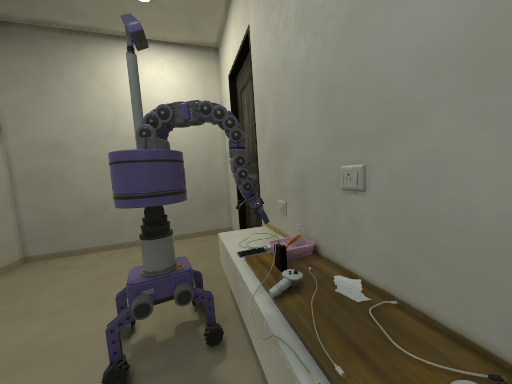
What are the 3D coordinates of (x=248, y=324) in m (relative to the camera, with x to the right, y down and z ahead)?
(-0.032, 0.561, 0.877)

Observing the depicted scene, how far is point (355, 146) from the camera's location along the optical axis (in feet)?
2.469

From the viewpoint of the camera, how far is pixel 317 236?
103.4 cm

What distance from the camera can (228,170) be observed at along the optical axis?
10.124 feet

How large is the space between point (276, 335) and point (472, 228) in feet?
1.768

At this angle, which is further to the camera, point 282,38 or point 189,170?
point 189,170

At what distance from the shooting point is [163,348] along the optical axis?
3.550 feet

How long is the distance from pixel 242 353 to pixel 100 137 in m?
2.865

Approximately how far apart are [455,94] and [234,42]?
7.374 feet

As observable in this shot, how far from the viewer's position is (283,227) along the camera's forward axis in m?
1.410

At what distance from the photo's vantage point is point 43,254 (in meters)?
2.487

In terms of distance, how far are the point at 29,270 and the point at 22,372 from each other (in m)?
1.792

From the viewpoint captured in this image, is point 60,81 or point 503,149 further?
point 60,81

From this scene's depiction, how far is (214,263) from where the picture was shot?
209.1 cm

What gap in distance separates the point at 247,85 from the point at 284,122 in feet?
3.904

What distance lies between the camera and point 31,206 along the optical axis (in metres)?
2.429

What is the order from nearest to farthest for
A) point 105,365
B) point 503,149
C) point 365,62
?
point 503,149, point 365,62, point 105,365

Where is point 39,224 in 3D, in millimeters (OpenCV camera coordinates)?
(-2573, 386, 2463)

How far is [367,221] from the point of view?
2.401ft

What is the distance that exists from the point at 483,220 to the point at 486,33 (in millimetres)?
377

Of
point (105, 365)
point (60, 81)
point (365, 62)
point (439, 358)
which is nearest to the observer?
point (439, 358)

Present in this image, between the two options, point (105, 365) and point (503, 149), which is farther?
point (105, 365)

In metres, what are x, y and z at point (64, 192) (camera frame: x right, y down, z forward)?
(-2.327, 0.006, 2.518)
